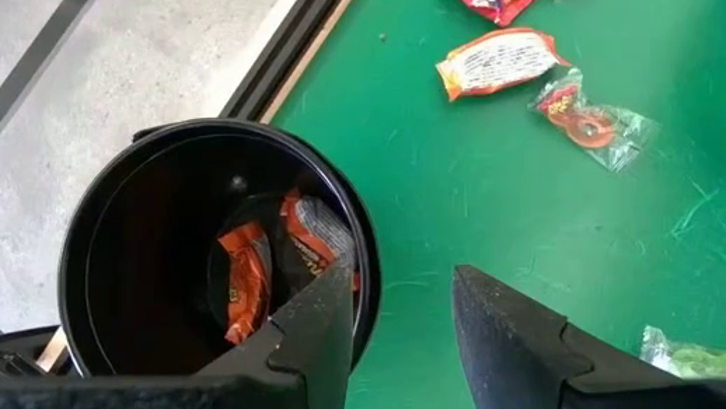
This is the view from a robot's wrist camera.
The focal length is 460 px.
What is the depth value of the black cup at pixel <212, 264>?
around 32.0 cm
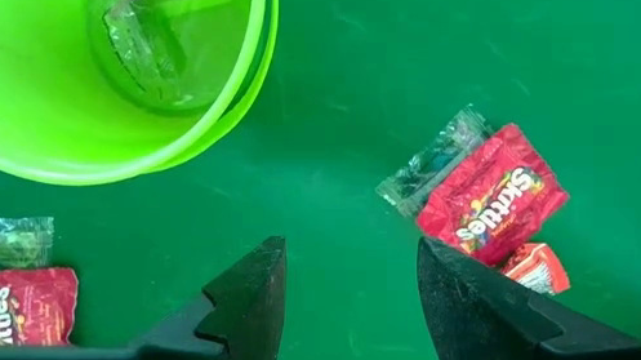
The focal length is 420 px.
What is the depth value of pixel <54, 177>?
around 15.5 cm
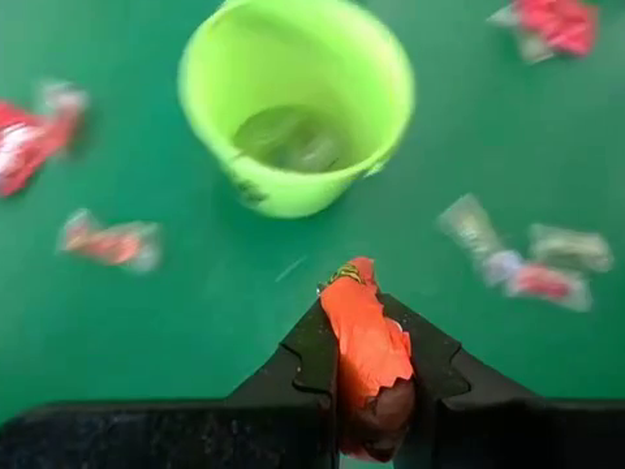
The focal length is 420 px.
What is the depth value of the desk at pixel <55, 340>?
around 31.4 cm
